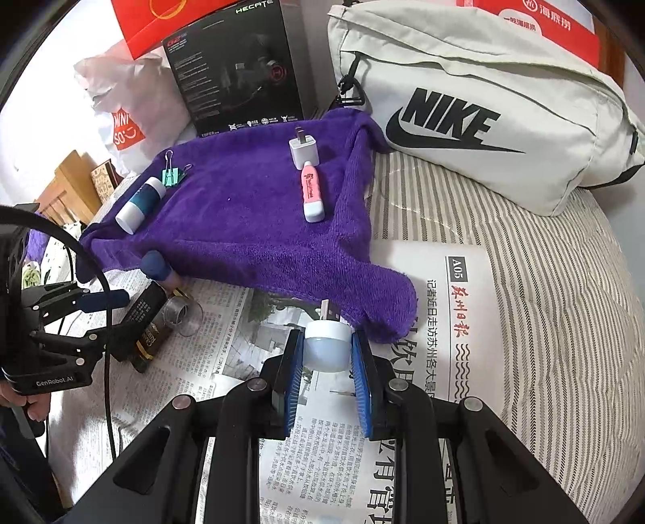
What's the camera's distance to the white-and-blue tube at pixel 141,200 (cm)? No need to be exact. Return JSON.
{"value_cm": 24}
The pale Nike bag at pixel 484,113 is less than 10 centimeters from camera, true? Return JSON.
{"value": false}
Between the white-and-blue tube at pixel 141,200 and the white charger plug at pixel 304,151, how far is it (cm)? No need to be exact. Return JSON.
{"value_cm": 21}
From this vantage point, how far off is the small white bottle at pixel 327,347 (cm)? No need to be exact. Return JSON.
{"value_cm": 11}
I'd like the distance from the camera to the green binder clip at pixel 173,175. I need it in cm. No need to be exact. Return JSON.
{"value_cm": 28}
